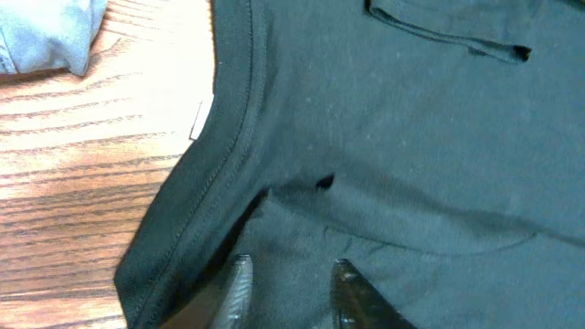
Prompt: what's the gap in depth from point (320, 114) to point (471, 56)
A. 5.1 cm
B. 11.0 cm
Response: A. 5.1 cm

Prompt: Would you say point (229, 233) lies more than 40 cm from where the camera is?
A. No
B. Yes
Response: A. No

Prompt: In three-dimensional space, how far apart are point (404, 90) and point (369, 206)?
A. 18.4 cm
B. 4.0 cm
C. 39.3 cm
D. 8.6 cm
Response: D. 8.6 cm

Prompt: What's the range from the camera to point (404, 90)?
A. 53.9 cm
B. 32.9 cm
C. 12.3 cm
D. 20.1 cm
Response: D. 20.1 cm

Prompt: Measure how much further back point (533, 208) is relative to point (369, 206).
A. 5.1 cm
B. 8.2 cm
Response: A. 5.1 cm

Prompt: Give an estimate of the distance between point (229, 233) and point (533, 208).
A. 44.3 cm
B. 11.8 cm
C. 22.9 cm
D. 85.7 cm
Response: C. 22.9 cm

